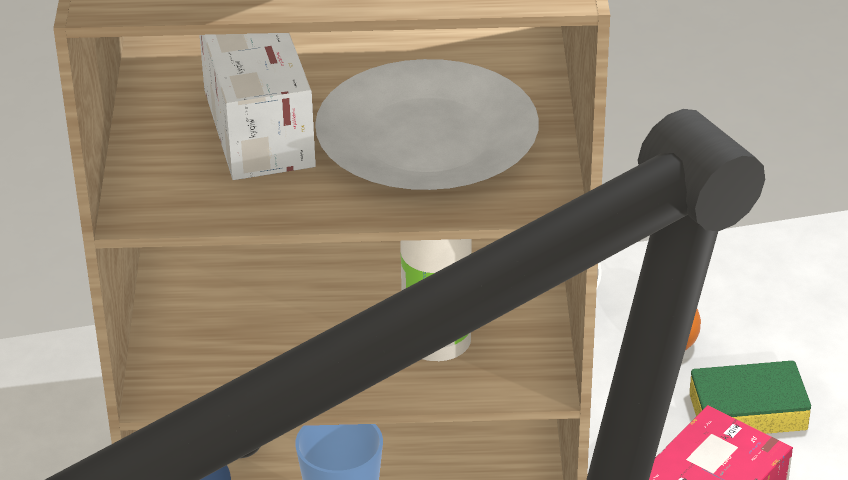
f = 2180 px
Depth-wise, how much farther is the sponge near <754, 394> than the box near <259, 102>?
0.37 m

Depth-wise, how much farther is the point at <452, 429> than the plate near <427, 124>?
0.28 m

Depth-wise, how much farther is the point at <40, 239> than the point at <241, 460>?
1.51 m

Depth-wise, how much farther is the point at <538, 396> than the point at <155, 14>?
0.25 m

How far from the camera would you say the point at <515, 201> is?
1.69 m

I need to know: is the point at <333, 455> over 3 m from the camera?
nope

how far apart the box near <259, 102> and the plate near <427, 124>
0.16 m

